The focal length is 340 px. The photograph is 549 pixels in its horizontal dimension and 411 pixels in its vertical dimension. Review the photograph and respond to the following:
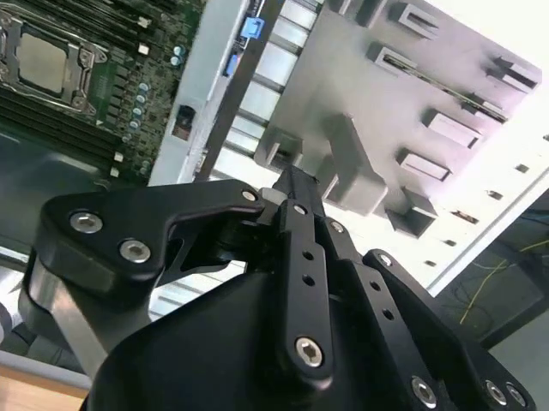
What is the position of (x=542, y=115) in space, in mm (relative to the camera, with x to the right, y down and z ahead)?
(278, -91, 346)

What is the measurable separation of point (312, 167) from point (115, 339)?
12.91 inches

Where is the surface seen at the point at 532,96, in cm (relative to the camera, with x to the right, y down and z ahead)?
(25.9, -10.7, 33.6)

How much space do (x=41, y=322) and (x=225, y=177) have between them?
0.321 m

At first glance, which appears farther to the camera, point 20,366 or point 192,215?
point 20,366

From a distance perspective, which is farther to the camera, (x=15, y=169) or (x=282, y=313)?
(x=15, y=169)

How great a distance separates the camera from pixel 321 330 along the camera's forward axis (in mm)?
72

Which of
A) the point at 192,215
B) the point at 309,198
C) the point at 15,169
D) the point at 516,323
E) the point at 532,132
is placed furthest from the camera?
the point at 516,323

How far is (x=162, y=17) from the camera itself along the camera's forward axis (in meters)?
0.293

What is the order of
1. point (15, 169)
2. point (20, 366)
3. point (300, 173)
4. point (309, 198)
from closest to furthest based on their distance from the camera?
point (309, 198), point (300, 173), point (15, 169), point (20, 366)

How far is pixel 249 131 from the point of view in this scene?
36.6 cm

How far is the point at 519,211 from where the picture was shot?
0.404m

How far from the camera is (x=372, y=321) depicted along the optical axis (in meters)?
0.082

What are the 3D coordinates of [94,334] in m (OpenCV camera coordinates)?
(-0.035, 0.026, 0.066)

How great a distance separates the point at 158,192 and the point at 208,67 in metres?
0.101

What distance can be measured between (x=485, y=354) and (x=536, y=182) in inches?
15.18

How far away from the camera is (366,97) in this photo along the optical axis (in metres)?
0.335

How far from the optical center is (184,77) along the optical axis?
176 mm

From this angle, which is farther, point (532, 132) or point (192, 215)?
point (532, 132)

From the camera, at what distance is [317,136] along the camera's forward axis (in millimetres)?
359

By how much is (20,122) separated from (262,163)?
10.11 inches

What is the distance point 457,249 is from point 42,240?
1.547ft

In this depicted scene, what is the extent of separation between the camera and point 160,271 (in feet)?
0.245
